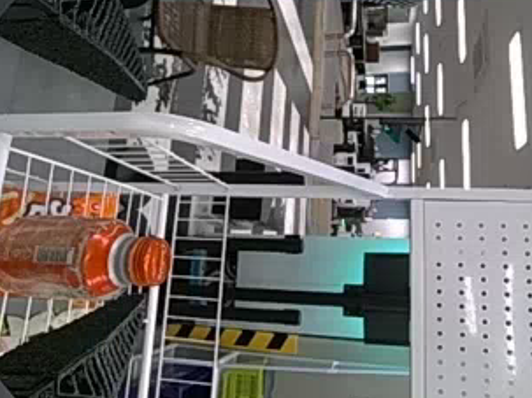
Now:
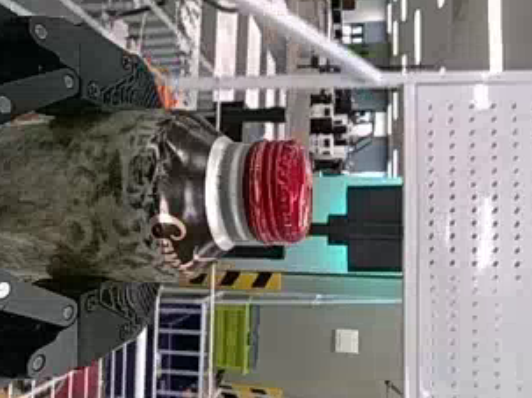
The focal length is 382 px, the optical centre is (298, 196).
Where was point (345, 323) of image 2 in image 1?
[363, 392]
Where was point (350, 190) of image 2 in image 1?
[368, 257]
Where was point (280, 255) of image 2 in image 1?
[295, 321]
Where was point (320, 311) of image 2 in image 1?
[338, 378]
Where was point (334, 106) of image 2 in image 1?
[357, 154]
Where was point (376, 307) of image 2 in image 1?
[396, 377]
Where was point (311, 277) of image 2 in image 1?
[329, 341]
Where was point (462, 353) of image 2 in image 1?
out of view
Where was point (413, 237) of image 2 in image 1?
[420, 362]
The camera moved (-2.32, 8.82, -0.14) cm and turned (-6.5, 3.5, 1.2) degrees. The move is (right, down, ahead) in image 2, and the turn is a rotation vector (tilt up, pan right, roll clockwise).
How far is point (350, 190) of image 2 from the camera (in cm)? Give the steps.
Same point in image 1: (368, 257)
Lens distortion: small
Corrected for the turn = (368, 257) rotated by (6.5, -3.5, -1.2) degrees = (344, 212)
Parallax in y = 212 - 190 = 22 px
Pixels from centre = 212 - 196 = 16 px
Depth = (focal length * move down - pixels from centre * move ahead) / parallax = (382 * 8.82 - 16 * (-0.14)) / 22 = (3369.24 - (-2.24)) / 22 = 3371.48 / 22 = 153.2 cm
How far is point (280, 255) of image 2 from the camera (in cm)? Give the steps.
Same point in image 1: (295, 321)
Lens distortion: small
Corrected for the turn = (295, 321) rotated by (6.5, -3.5, -1.2) degrees = (274, 275)
Parallax in y = 275 - 255 = 20 px
Pixels from centre = 275 - 196 = 79 px
Depth = (focal length * move down - pixels from centre * move ahead) / parallax = (382 * 8.82 - 79 * (-0.14)) / 20 = (3369.24 - (-11.06)) / 20 = 3380.3 / 20 = 169.0 cm
